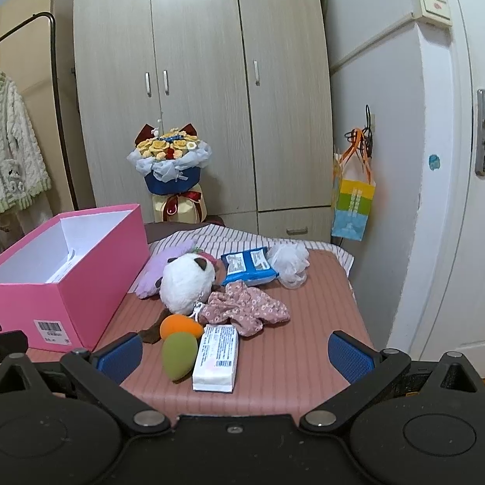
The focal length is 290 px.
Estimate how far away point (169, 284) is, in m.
0.380
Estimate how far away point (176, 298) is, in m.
0.375
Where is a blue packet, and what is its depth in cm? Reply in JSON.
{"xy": [248, 267], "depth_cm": 44.8}
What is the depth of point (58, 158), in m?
1.151
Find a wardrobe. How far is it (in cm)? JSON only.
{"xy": [235, 66], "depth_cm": 94.8}
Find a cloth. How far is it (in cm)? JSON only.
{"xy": [248, 307], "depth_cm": 35.7}
